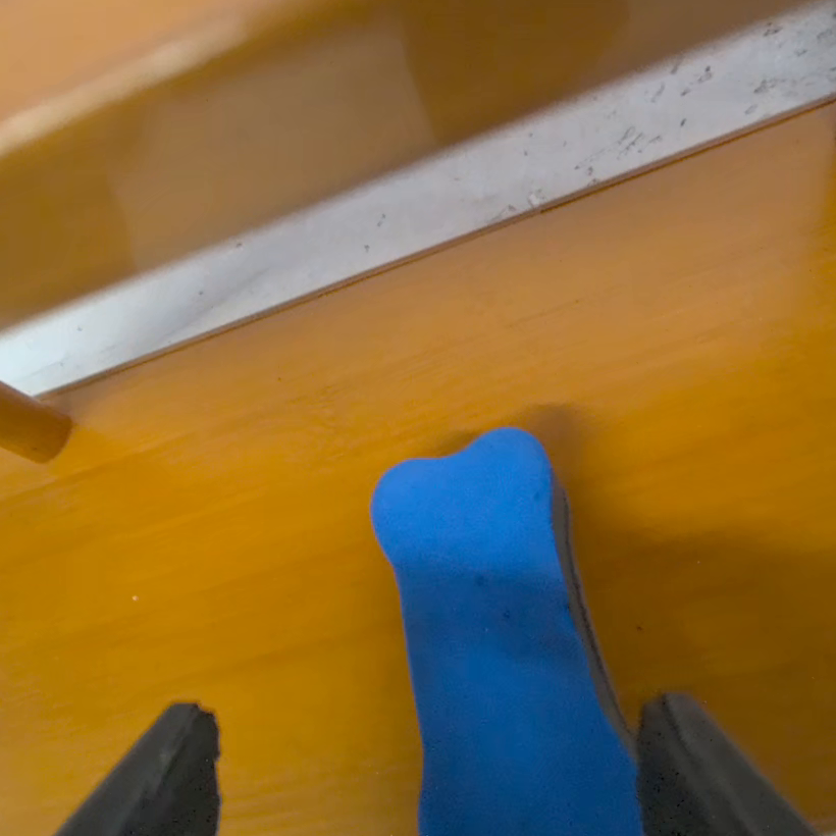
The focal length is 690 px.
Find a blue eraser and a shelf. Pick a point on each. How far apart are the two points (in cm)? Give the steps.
Blue eraser: pixel (497, 644), depth ≈ 12.0 cm
Shelf: pixel (260, 575), depth ≈ 16.6 cm
Gap across the image ≈ 5.2 cm
Depth gap = 16.6 - 12.0 = 4.6 cm
Total distance = sqrt(gap across the image^2 + depth gap^2) = sqrt(5.2^2 + 4.6^2) = 6.9 cm
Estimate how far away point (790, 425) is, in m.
0.143
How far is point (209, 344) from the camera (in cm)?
20.4
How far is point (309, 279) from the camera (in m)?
0.215
